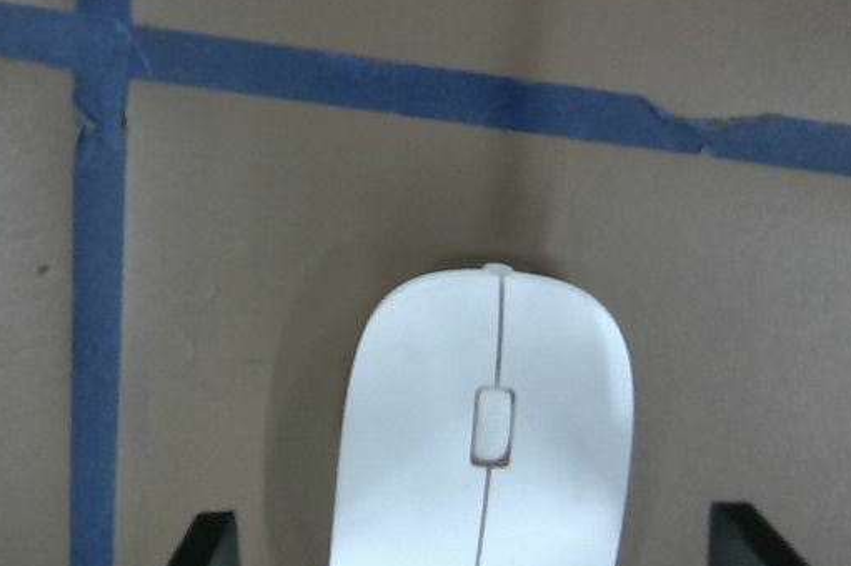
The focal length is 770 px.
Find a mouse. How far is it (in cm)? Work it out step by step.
Position in the image: (487, 423)
Edge pixels: (340, 447), (629, 471)
Span in the image = √((629 - 340)² + (471 - 447)²) = 290 px
Physical span ≈ 5.6 cm
Distance from the camera = focal length · physical span / span in the image = 770 · 5.6 / 290 = 14.9 cm
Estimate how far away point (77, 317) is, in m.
0.16
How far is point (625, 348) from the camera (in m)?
0.15
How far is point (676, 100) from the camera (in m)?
0.15
